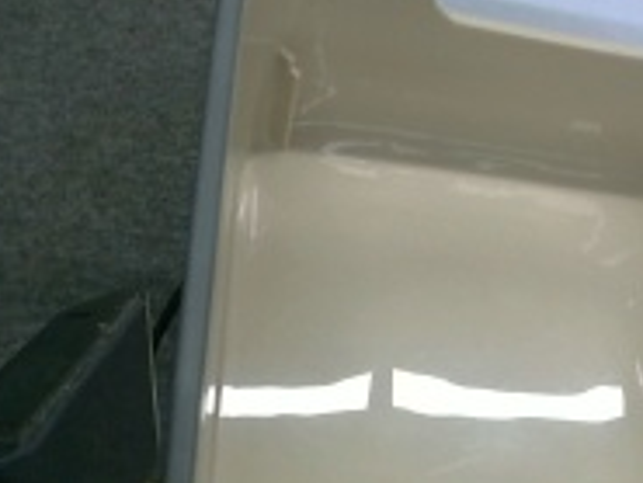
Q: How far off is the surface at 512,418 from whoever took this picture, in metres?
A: 0.221
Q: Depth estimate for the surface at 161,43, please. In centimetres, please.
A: 107.5
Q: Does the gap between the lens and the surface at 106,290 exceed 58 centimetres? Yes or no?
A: yes
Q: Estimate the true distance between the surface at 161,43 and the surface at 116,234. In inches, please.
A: 11.9
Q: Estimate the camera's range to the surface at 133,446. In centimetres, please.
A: 8.7
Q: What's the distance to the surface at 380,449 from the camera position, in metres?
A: 0.210
